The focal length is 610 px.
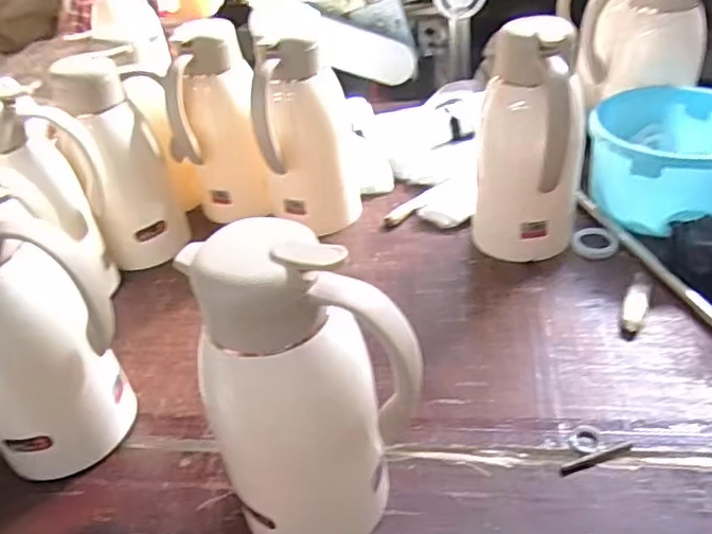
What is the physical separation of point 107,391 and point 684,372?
0.586 metres

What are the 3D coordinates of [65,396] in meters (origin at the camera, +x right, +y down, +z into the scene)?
(-0.266, 0.119, 0.558)

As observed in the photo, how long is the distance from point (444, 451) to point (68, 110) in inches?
23.53

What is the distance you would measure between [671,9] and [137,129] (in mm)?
758

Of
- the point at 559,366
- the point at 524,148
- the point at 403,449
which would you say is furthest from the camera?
the point at 524,148

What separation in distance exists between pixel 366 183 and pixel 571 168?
0.312 m

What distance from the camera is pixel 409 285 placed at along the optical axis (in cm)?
77.4

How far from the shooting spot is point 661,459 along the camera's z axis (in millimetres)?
554

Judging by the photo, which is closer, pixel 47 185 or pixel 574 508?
pixel 574 508

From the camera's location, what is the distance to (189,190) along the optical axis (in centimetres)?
90.1

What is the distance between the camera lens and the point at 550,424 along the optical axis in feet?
1.946

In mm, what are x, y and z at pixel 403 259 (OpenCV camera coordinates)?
(64, -11, 822)

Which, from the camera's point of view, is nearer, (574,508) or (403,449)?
(574,508)

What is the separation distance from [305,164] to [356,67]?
1.649 feet

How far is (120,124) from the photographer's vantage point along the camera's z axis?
779 mm

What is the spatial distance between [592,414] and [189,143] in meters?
0.603

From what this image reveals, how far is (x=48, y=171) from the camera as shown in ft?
2.365

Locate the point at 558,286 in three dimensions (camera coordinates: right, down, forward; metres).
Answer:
(0.250, 0.024, 0.750)

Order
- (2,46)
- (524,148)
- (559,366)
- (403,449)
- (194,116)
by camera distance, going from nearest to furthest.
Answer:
(403,449) < (559,366) < (524,148) < (194,116) < (2,46)

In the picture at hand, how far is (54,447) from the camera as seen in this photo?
0.565 m

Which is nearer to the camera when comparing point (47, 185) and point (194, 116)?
point (47, 185)

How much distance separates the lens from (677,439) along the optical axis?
569 mm

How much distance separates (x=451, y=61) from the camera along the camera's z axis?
1310 millimetres
